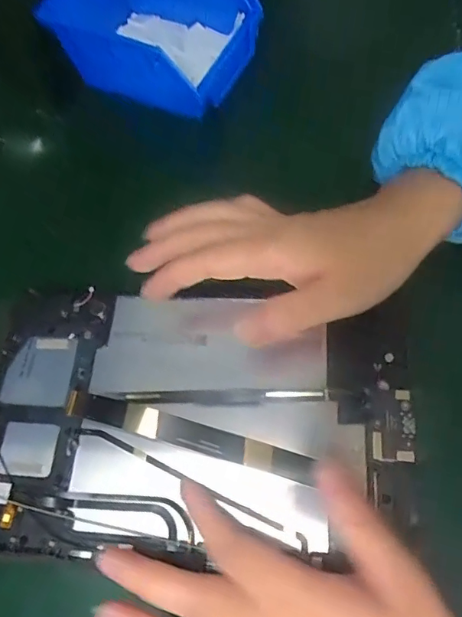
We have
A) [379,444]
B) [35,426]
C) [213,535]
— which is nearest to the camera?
[213,535]

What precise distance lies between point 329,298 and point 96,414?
0.454 ft

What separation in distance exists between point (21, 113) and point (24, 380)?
0.23 meters

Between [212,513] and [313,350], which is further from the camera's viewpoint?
[313,350]

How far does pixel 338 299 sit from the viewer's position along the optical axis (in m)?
0.24

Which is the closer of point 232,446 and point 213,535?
point 213,535

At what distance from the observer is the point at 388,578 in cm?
19.6

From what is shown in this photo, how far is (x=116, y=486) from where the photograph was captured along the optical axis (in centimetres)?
26.3

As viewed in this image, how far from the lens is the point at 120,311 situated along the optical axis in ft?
0.98

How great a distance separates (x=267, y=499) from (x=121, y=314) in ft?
0.45

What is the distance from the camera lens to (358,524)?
20.6cm

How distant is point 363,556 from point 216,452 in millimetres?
85

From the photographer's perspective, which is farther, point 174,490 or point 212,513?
point 174,490

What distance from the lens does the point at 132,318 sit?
11.65 inches

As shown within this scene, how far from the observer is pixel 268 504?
0.25m

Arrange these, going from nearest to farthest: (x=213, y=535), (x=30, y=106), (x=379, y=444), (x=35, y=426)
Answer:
1. (x=213, y=535)
2. (x=379, y=444)
3. (x=35, y=426)
4. (x=30, y=106)

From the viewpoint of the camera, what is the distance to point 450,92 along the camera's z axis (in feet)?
0.87

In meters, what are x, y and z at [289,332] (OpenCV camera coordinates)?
(0.030, 0.012, 0.244)

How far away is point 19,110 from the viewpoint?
38.6cm

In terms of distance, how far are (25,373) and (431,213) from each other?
25.2 centimetres

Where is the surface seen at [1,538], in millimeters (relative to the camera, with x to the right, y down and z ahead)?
(-120, 120, 256)

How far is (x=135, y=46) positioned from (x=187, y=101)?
0.05 m

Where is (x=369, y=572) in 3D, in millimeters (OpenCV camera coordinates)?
(56, 107, 198)
